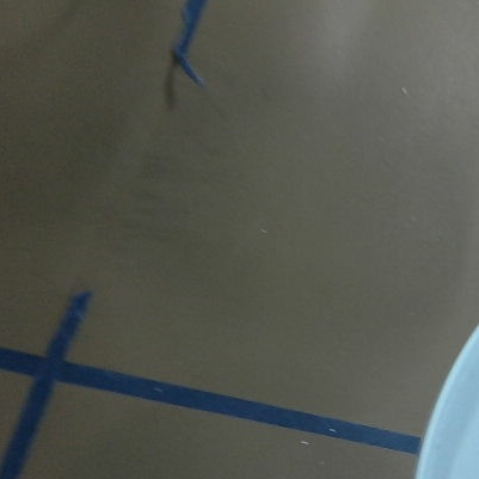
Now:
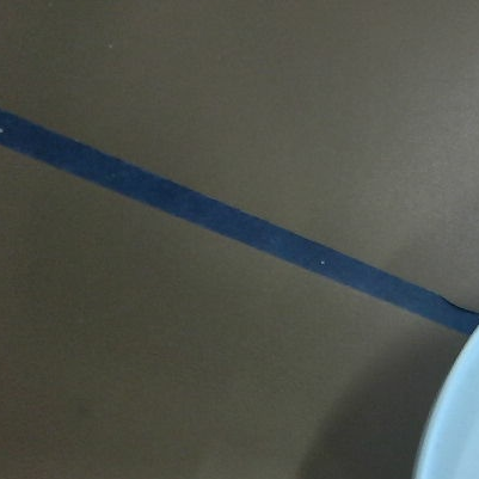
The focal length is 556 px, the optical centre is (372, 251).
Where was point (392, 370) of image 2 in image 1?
out of view
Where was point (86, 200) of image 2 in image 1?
[380, 456]
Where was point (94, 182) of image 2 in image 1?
[383, 445]
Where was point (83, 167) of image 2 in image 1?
[377, 439]
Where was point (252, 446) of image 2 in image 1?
out of view
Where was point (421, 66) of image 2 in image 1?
out of view
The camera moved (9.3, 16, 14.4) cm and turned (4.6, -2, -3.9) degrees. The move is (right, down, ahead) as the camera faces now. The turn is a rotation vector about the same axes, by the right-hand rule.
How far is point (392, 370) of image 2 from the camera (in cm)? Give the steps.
In image 1: out of view, so can't triangulate
Estimated depth ~ 18.9 cm
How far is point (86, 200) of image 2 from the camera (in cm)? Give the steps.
In image 1: (380, 456)
Lens distortion: small
Without the rotation = (380, 456) rotated by (-4.6, 2, 3.9) degrees = (384, 509)
Disparity in y = 509 - 200 = 309 px
Pixels from centre = 509 - 251 = 258 px
Depth = (focal length * move down - pixels from centre * move ahead) / disparity = (556 * 16 - 258 * 14.4) / 309 = (8896 - 3715.2) / 309 = 5180.8 / 309 = 16.8 cm
